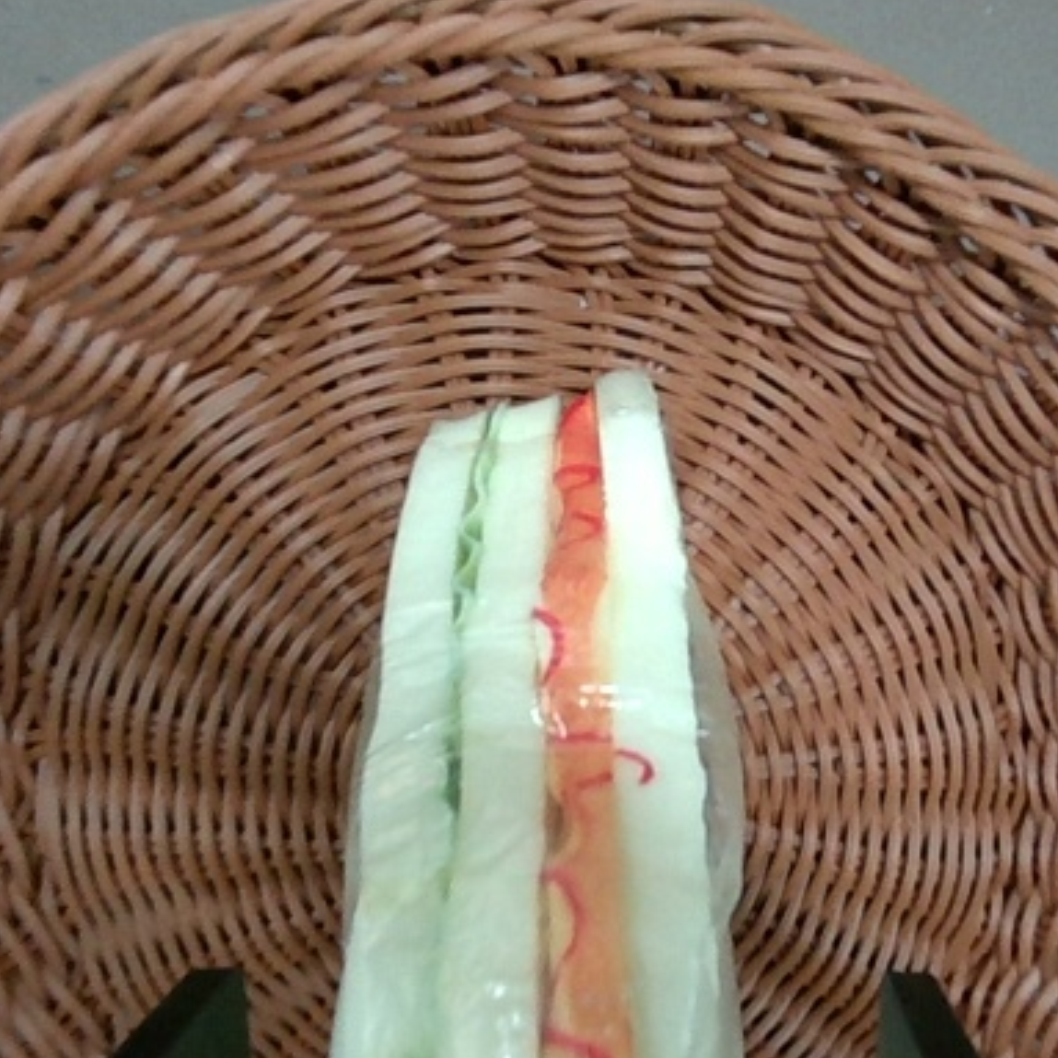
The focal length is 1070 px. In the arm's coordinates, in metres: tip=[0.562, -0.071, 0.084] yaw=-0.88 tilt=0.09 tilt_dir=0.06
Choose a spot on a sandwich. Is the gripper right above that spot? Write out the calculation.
Sandwich: at (545, 882)
Where the gripper would land: (571, 990)
Offset right in the picture ≈ -0.002 m
Offset up in the picture ≈ 0.025 m
Picture right, in the arm's axes = (cos(yaw), sin(yaw)) = (cos(-0.88), sin(-0.88)) = (0.637, -0.771)
Picture up, in the arm's axes = (-sin(yaw), cos(yaw)) = (0.771, 0.637)
Move = offset right × picture right + offset up × picture up = -0.002 × (0.637, -0.771) + 0.025 × (0.771, 0.637) = (0.018, 0.017) m
Goal = tip + move = (0.562, -0.071) + (0.018, 0.017) = (0.580, -0.054) m
Length of the move = √(0.018² + 0.017²) = 0.025 m
Lined up (within 0.02 m)? 0.025 ≥ 0.02, so no
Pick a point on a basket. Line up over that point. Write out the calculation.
Basket: at (1006, 578)
Where the gripper would land: (571, 990)
Offset right in the picture ≈ 0.094 m
Offset up in the picture ≈ 0.059 m
Picture right, in the arm's axes = (cos(yaw), sin(yaw)) = (cos(-0.88), sin(-0.88)) = (0.637, -0.771)
Picture up, in the arm's axes = (-sin(yaw), cos(yaw)) = (0.771, 0.637)
Move = offset right × picture right + offset up × picture up = 0.094 × (0.637, -0.771) + 0.059 × (0.771, 0.637) = (0.105, -0.035) m
Goal = tip + move = (0.562, -0.071) + (0.105, -0.035) = (0.667, -0.106) m
Length of the move = √(0.105² + (-0.035)²) = 0.111 m
Lined up before moving (within 0.02 m)? 0.111 ≥ 0.02, so no
